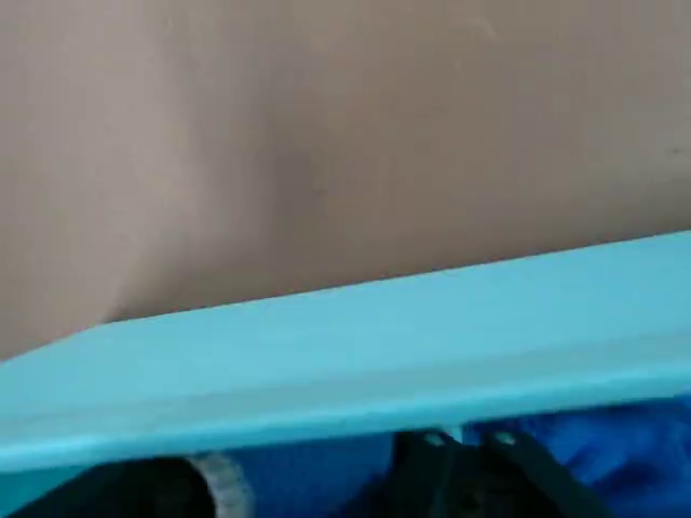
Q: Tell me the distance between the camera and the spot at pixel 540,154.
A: It's about 138 mm away.
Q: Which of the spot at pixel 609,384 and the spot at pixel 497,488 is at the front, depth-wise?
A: Going with the spot at pixel 609,384.
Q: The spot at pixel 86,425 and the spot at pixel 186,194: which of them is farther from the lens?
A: The spot at pixel 186,194.
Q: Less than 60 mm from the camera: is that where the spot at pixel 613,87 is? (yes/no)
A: No
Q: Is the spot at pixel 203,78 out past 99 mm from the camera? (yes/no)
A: Yes
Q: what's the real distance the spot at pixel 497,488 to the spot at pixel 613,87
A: Straight line: 125 mm.
